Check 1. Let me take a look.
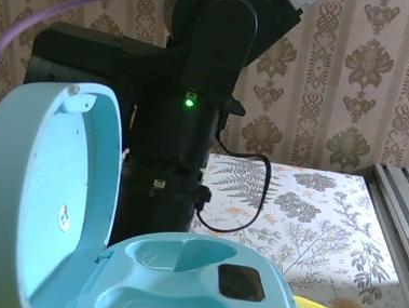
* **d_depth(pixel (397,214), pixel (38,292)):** 18.7 in
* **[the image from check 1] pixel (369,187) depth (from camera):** 25.0 in
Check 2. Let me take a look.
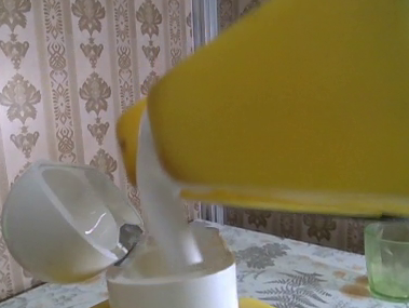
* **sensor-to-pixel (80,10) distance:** 27.4 in
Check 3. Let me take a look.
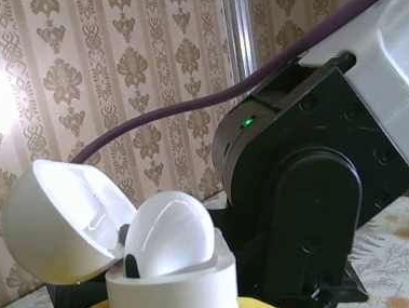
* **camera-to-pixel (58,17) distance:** 25.6 in
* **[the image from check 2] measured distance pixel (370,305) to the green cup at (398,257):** 3.0 in
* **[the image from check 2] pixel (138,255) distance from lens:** 2.5 in
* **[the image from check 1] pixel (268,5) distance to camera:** 9.3 in
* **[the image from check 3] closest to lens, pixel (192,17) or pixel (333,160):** Pixel (333,160)
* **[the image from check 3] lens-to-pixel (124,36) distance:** 29.3 in
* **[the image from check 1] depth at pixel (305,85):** 26.5 in
